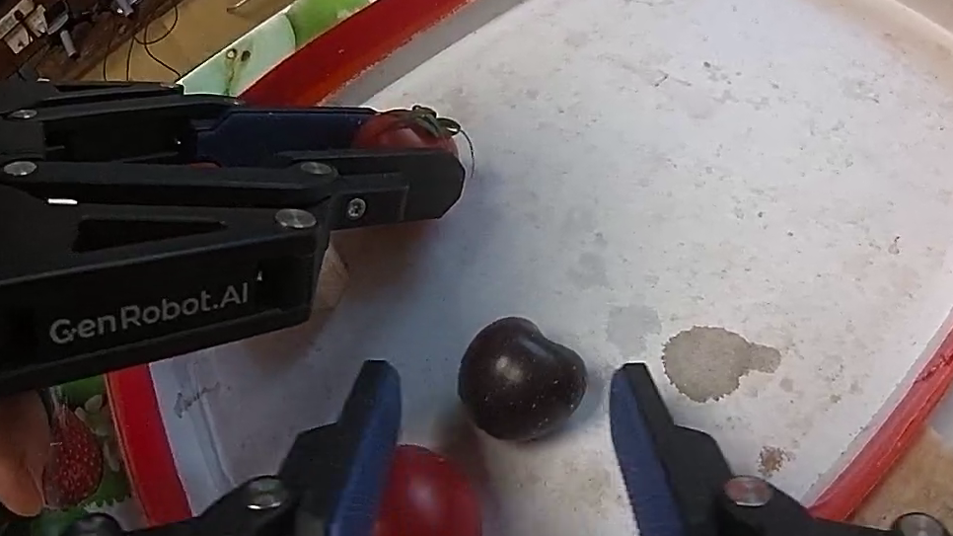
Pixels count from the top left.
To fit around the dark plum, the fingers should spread three centimetres.
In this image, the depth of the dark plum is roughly thirteen centimetres.
